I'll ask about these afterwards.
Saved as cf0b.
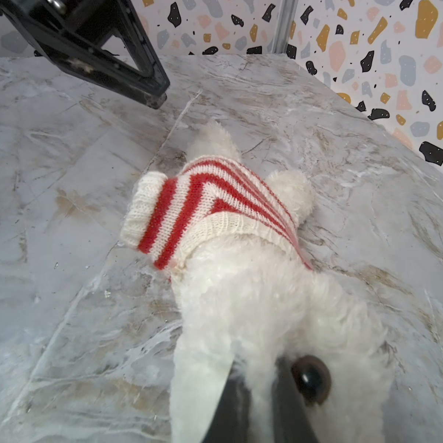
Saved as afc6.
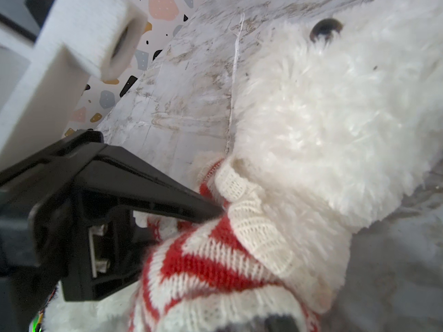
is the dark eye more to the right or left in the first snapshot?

right

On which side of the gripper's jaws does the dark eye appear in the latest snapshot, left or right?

right

